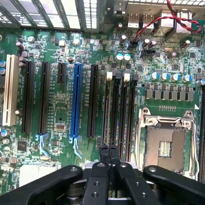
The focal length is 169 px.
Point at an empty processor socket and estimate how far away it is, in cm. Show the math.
Pixel: (165, 143)
Endpoints: (146, 147), (183, 150)
Size in pixels = sqrt((183 - 146)^2 + (150 - 147)^2) = 37 px
Physical size ≈ 4.8 cm
Depth = focal length * physical size / size in pixels = 169 * 4.8 / 37 = 21.9 cm
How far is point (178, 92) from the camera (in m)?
0.208
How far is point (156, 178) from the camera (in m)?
0.096
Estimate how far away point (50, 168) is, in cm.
21.0
